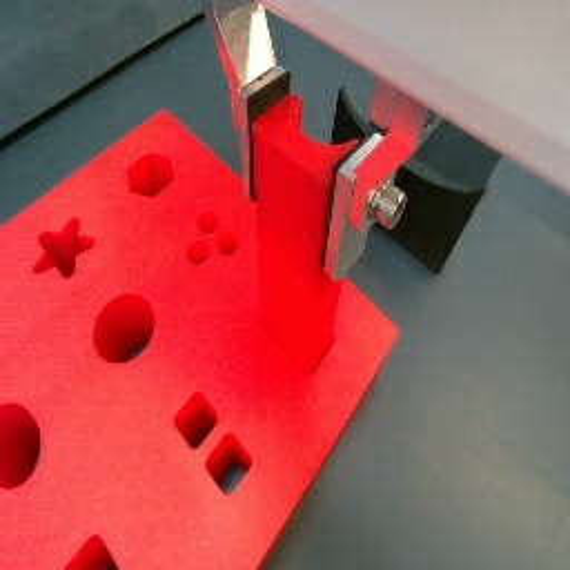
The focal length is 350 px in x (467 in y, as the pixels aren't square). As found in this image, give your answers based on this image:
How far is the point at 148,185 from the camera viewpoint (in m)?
0.270

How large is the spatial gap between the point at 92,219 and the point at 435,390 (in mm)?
247

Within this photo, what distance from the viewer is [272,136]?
0.396ft

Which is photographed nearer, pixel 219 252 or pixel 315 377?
pixel 315 377

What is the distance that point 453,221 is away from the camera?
9.59 inches

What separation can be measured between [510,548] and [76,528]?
23.1cm

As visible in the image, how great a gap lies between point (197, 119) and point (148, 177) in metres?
0.111

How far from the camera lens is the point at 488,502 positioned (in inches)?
8.21

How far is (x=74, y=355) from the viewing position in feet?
0.625

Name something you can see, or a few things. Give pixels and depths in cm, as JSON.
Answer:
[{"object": "flat red board", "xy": [134, 424], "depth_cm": 17.6}]

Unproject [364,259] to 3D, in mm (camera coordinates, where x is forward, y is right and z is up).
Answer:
(284, 70, 17)

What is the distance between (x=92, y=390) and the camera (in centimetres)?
18.2

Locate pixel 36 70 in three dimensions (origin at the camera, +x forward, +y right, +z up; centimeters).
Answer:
(34.1, -23.9, 16.1)

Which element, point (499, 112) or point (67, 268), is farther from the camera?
point (67, 268)

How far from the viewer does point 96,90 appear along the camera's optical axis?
0.374 meters

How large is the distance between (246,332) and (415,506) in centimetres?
12.8

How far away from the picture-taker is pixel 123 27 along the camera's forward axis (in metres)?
0.384

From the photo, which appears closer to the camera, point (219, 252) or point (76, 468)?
point (76, 468)
